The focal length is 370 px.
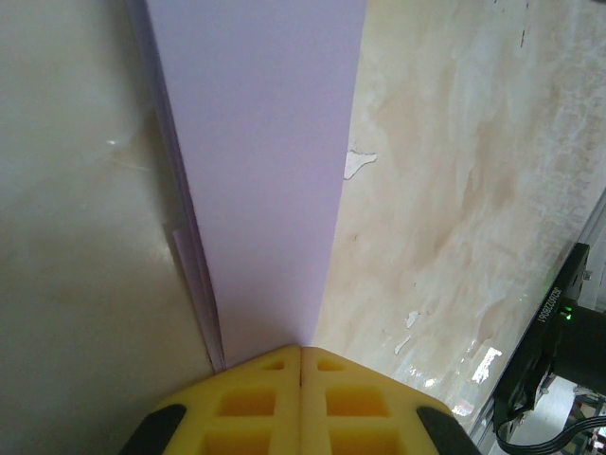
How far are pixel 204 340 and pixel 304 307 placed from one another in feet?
0.082

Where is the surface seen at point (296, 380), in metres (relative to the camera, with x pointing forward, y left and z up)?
(0.074, 0.000, -0.030)

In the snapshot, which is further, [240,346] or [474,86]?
[474,86]

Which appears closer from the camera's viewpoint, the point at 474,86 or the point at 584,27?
the point at 474,86

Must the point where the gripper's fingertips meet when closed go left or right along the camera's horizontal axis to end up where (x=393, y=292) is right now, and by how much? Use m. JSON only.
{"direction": "right", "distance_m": 0.031}

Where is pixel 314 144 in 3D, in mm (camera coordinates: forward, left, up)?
(75, -4, 17)

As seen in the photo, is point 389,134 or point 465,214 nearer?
point 389,134

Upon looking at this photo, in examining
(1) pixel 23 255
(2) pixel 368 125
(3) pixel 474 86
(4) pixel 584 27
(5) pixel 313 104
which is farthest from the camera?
(4) pixel 584 27

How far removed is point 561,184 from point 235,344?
268 mm

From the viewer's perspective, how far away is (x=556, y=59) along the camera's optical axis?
18.4 cm

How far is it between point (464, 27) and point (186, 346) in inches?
4.75

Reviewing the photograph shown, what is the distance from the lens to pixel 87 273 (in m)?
0.056

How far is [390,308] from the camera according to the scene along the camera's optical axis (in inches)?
4.90

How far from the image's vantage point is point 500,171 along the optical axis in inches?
6.51

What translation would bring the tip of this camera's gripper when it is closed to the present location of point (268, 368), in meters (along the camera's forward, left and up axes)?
(-0.013, 0.007, 0.005)

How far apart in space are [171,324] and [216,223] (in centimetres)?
2.1

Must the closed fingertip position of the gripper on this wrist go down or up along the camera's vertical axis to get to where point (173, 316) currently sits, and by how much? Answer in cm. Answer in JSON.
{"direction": "up", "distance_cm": 1.9}

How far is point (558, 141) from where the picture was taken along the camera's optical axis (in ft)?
0.732

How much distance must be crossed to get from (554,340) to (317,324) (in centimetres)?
28.7

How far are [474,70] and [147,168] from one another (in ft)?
0.386

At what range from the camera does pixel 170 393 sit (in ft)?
0.234

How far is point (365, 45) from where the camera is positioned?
0.086 m

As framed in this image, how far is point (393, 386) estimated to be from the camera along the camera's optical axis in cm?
7.2

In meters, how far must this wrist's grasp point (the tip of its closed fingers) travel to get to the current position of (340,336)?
0.018

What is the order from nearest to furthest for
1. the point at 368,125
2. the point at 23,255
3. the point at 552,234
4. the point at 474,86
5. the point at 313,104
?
the point at 23,255
the point at 313,104
the point at 368,125
the point at 474,86
the point at 552,234

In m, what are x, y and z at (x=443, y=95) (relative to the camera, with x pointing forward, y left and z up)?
(0.116, -0.046, 0.042)

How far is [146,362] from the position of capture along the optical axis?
0.217 feet
